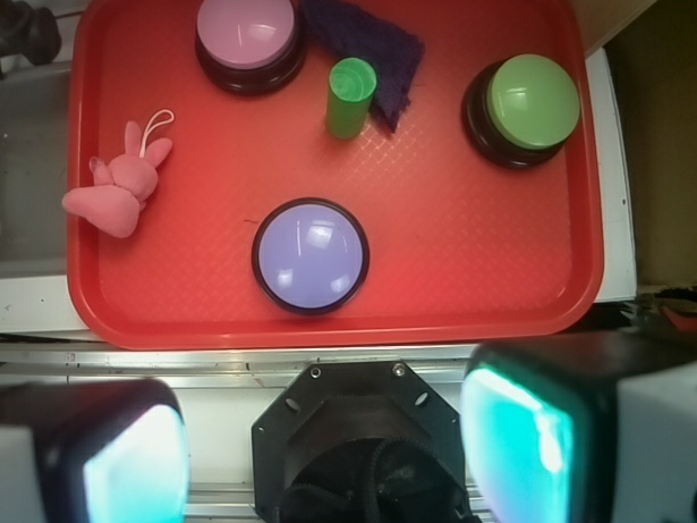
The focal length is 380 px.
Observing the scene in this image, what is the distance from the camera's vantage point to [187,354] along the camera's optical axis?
28.0 centimetres

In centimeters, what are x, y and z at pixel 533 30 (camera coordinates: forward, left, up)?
(31.2, -15.9, 19.7)

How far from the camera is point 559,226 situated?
0.306m

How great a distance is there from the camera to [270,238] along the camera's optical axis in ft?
0.858

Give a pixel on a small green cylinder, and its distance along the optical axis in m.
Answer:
[350,98], 0.234 m

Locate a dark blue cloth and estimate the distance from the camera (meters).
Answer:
(368, 48), 0.280 meters

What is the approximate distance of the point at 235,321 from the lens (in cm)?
28.5

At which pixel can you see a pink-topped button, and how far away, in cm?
(247, 35), 26.1 cm

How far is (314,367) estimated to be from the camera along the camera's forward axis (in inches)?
10.87

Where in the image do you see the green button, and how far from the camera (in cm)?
(528, 104), 27.2 cm

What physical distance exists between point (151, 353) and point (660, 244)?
16.62 inches

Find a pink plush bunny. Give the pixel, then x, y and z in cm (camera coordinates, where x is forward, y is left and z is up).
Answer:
(121, 191), at (25.5, 16.2, 5.1)

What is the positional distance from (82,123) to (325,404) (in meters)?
0.286

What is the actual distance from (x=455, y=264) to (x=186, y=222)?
21.4cm

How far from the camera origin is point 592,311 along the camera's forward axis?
31.7cm

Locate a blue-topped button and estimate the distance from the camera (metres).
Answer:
(309, 254), 0.259 metres

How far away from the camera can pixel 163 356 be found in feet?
0.913

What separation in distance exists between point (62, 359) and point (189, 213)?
6.12 inches

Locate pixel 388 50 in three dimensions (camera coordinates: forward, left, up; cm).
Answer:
(28.1, -3.1, 16.0)

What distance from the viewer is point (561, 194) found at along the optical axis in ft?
1.008
